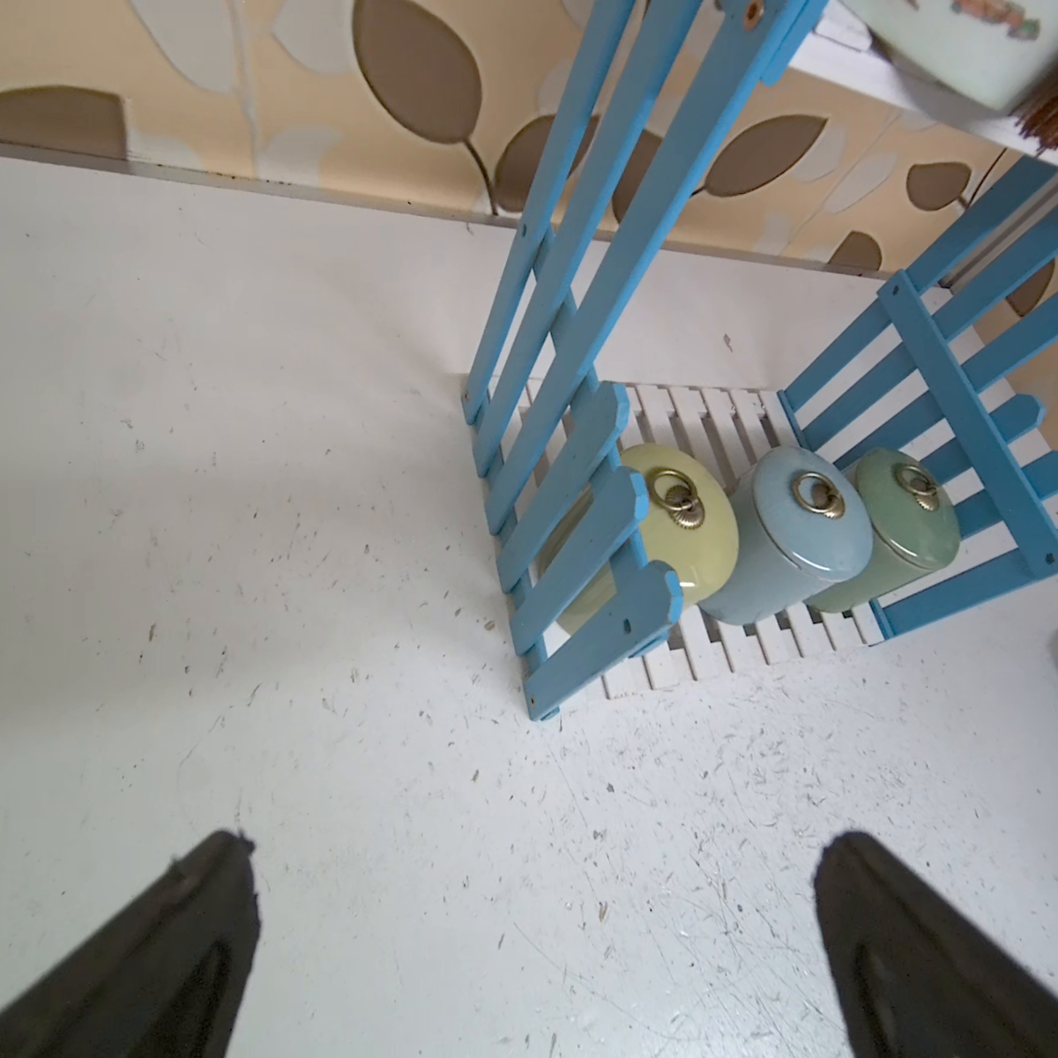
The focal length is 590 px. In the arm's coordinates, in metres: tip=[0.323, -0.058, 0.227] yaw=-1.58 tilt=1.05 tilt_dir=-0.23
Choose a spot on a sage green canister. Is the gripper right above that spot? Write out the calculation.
Sage green canister: pixel (917, 531)
Where the gripper would land: (374, 889)
Error right in the picture ≈ 0.279 m
Error up in the picture ≈ 0.171 m
Picture right, in the arm's axes = (cos(yaw), sin(yaw)) = (cos(-1.58), sin(-1.58)) = (-0.009, -1.000)
Picture up, in the arm's axes = (-sin(yaw), cos(yaw)) = (1.000, -0.009)
Move = error right × picture right + error up × picture up = 0.279 × (-0.009, -1.000) + 0.171 × (1.000, -0.009) = (0.168, -0.281) m
Target = tip + move = (0.323, -0.058) + (0.168, -0.281) = (0.491, -0.339) m
Distance to move = √(0.168² + (-0.281)²) = 0.327 m
Lined up (within 0.02 m)? 0.327 ≥ 0.02, so no
